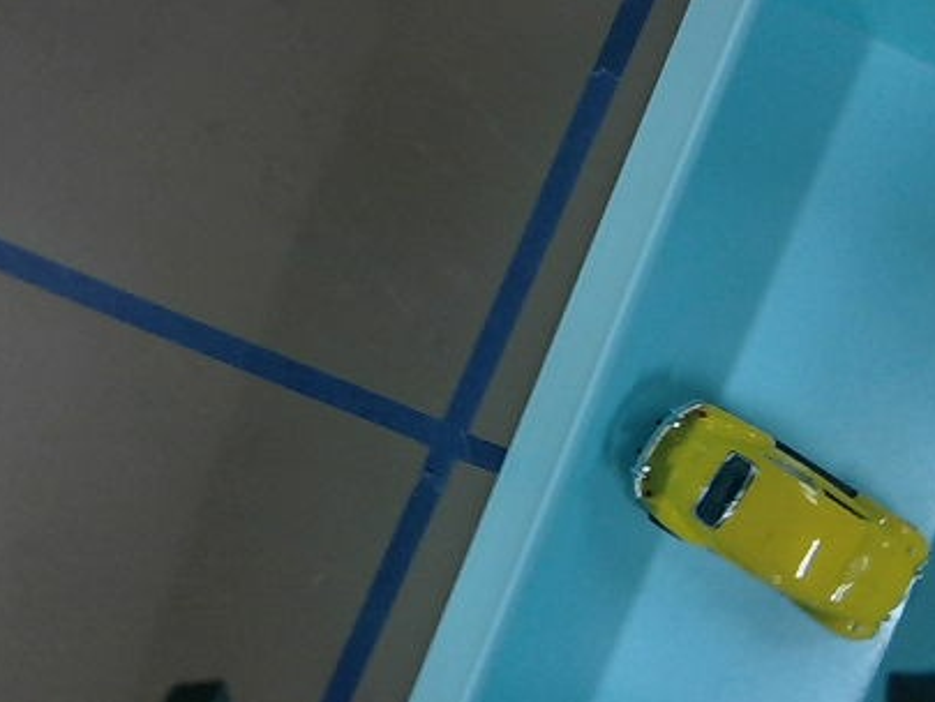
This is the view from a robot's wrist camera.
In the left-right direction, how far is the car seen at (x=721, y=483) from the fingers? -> Right by 7.0 cm.
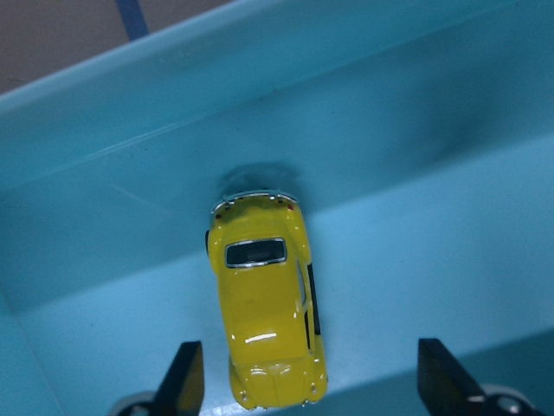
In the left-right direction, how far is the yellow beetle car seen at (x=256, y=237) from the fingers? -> Left by 2.1 cm.
